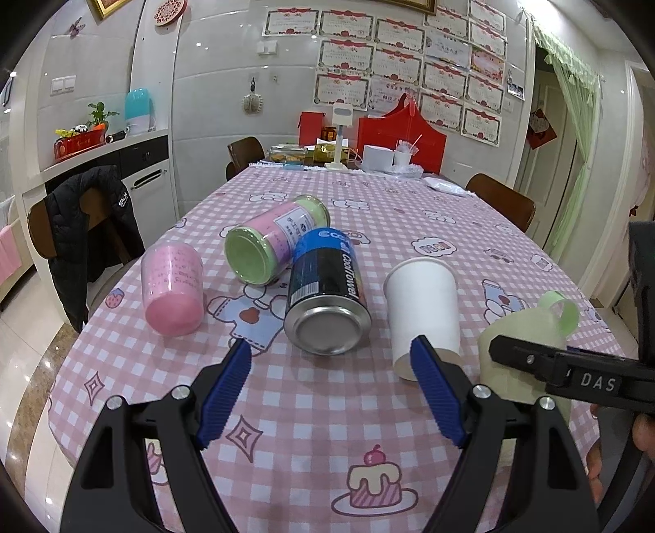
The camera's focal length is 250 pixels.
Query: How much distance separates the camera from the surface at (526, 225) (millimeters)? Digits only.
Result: 696
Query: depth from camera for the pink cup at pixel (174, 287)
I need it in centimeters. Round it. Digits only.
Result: 18
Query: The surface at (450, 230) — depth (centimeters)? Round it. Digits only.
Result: 48
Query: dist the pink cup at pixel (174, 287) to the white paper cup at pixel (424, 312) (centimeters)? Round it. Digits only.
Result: 20
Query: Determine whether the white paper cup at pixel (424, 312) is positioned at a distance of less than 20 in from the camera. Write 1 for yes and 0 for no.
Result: 1
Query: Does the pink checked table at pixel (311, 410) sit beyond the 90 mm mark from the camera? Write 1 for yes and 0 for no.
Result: 1
